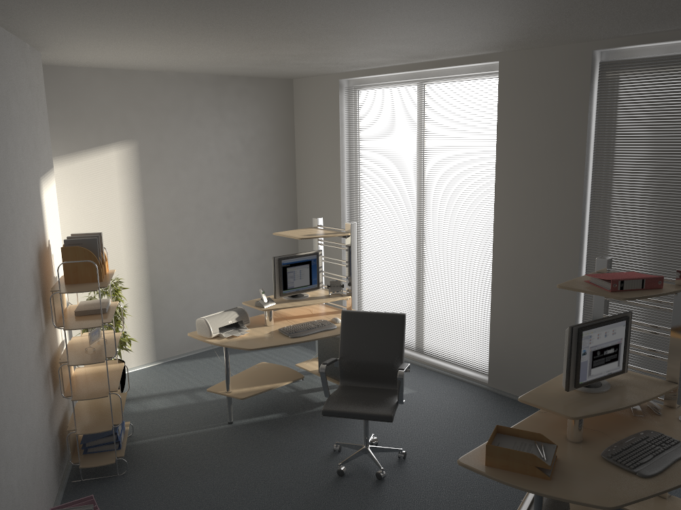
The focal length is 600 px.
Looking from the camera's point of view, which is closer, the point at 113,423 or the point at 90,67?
the point at 113,423

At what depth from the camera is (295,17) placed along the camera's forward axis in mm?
3339

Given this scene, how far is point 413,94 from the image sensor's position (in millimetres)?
6003

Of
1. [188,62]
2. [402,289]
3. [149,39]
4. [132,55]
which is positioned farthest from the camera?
[402,289]

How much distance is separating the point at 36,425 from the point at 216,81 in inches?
159

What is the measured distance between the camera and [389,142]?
20.2 ft

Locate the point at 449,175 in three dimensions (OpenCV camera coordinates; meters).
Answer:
(1.05, -0.77, 5.82)

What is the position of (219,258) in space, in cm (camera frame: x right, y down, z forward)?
(-135, 4, 673)

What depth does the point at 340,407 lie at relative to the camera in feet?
13.4

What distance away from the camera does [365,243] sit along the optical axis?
21.8ft

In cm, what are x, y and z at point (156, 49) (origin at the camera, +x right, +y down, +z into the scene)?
(-136, -152, 446)

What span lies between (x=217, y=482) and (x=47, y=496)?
1.06 metres

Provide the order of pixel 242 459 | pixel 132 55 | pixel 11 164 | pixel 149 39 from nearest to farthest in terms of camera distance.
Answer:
pixel 11 164 < pixel 149 39 < pixel 242 459 < pixel 132 55

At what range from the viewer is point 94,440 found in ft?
14.1

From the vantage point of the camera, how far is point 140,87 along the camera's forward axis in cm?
587

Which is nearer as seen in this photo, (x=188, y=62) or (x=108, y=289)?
(x=188, y=62)

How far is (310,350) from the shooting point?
668cm

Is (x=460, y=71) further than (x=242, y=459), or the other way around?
(x=460, y=71)

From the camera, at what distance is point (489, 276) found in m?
5.64

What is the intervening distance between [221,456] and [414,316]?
8.42 ft

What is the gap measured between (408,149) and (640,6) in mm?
2964

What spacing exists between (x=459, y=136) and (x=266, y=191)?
2490 millimetres

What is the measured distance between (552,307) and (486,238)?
2.82 ft
